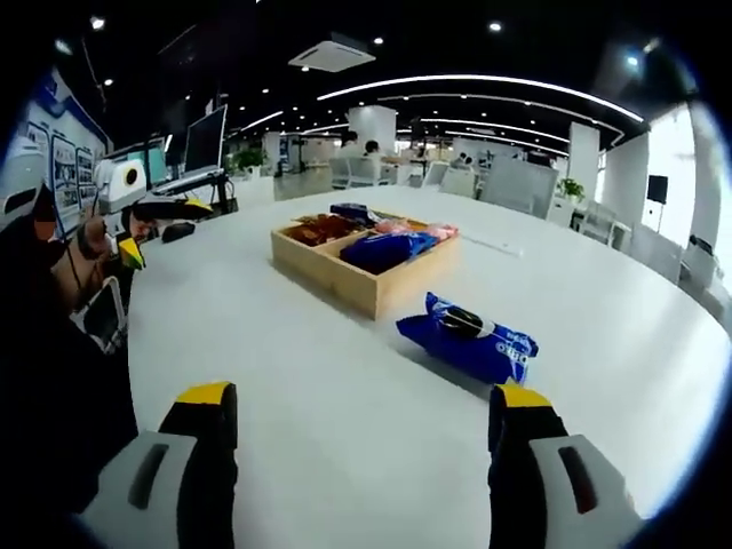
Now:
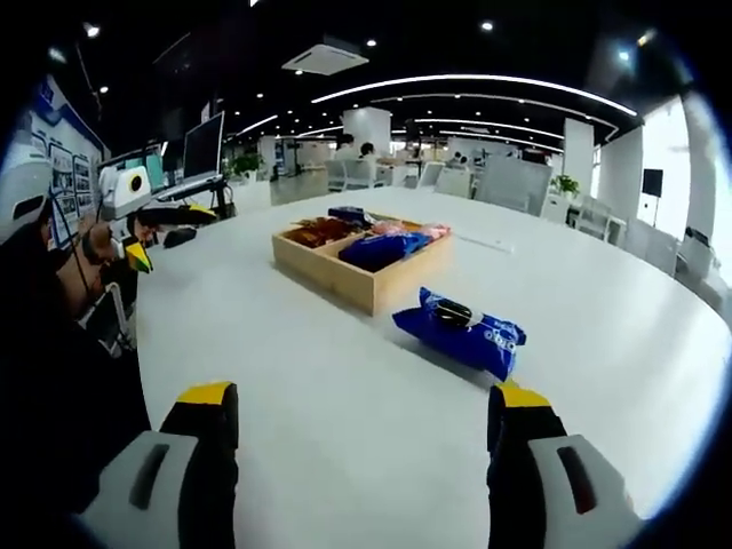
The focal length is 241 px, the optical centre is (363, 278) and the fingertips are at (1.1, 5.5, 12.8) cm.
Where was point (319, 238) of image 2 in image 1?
[320, 236]
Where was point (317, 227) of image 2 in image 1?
[318, 224]
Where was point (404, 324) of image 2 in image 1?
[408, 331]
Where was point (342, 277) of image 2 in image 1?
[343, 277]
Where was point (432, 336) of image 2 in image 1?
[439, 346]
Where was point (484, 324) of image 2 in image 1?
[496, 335]
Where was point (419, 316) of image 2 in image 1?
[425, 323]
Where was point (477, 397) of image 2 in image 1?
[482, 410]
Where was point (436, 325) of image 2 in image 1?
[443, 334]
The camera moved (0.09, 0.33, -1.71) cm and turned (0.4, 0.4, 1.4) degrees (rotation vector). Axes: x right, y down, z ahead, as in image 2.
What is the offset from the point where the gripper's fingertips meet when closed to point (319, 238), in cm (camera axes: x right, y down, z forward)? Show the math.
Same point in image 1: (320, 236)
Lens distortion: small
Without the rotation = (320, 236) rotated by (-0.4, -0.4, -1.4) degrees = (317, 239)
Shift in x = 317 - 319 = -2 px, too small to triangulate
Estimated depth: about 32.9 cm
Right of the camera: about -6.1 cm
Down from the camera: about -5.6 cm
Offset = (right, down, depth) - fingertips = (-6.1, -5.6, 32.9) - (1.1, 5.5, 12.8) = (-7.2, -11.1, 20.1) cm
Would closing now pinch that exact spot? no
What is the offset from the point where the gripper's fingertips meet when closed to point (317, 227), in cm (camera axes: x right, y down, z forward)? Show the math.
Same point in image 1: (318, 224)
Lens distortion: small
Without the rotation = (318, 224) rotated by (-0.4, -0.4, -1.4) degrees = (315, 227)
Shift in x = 315 - 317 = -2 px, too small to triangulate
Estimated depth: about 33.4 cm
Right of the camera: about -6.6 cm
Down from the camera: about -7.4 cm
Offset = (right, down, depth) - fingertips = (-6.6, -7.4, 33.4) - (1.1, 5.5, 12.8) = (-7.7, -12.9, 20.6) cm
Would closing now pinch that exact spot? no
